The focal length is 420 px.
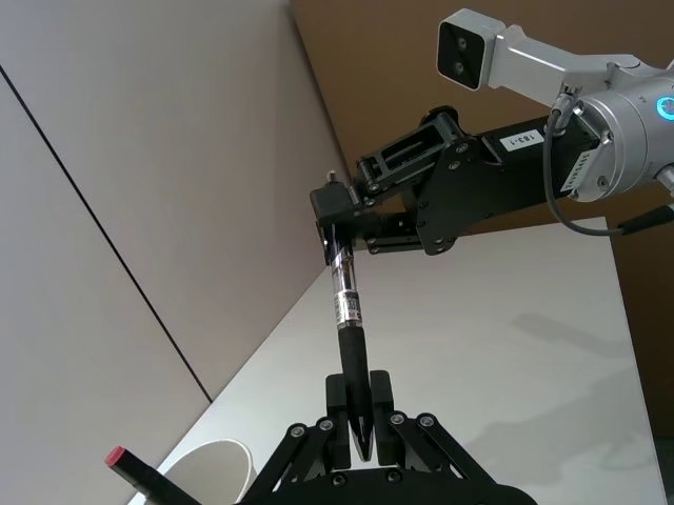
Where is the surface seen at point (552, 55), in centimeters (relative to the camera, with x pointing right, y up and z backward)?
(13.5, 12.1, -26.0)

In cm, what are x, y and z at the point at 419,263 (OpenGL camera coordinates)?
(14.5, -3.1, -74.4)

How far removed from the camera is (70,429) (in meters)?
0.416

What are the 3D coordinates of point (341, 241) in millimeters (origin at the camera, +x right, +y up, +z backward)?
(1, 2, -190)

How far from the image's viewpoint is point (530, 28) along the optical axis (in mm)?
595

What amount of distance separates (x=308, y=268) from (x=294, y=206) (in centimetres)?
12.1

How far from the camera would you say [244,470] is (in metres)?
0.307

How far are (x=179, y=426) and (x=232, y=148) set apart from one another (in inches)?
15.79

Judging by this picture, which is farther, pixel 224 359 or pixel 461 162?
pixel 224 359

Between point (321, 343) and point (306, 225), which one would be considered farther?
point (306, 225)

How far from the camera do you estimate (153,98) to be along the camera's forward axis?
53.4 cm

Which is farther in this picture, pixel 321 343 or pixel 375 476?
pixel 321 343

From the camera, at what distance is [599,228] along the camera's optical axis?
0.629 metres

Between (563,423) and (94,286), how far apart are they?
1.620 feet

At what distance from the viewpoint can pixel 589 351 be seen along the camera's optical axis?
0.435 metres

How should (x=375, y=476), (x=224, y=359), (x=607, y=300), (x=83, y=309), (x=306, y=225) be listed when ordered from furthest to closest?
(x=306, y=225) > (x=224, y=359) > (x=607, y=300) > (x=83, y=309) > (x=375, y=476)

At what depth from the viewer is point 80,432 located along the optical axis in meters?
0.424

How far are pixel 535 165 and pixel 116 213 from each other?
45.4cm

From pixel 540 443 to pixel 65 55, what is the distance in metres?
0.617

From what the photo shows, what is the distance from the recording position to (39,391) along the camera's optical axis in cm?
39.8

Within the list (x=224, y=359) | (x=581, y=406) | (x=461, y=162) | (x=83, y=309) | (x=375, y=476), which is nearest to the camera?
(x=375, y=476)

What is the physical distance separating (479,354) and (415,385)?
8.6 centimetres

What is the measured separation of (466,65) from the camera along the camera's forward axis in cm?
29.6
